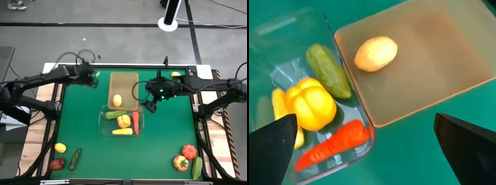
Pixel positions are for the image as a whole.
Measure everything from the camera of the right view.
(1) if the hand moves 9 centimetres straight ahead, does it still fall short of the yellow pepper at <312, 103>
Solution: Yes.
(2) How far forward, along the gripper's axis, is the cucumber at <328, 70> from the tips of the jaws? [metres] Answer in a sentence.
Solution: In the gripper's forward direction, the gap from the tips to the cucumber at <328, 70> measures 0.227 metres.
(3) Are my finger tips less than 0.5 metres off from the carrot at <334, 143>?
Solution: Yes.
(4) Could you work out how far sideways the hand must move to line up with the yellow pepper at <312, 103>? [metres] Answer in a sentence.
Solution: The lateral offset of the yellow pepper at <312, 103> from the gripper fingertips is 0.068 metres to the left.
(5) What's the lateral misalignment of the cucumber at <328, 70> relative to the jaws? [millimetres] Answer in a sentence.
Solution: Measured left/right from the fingertips, the cucumber at <328, 70> sits 50 millimetres to the left.
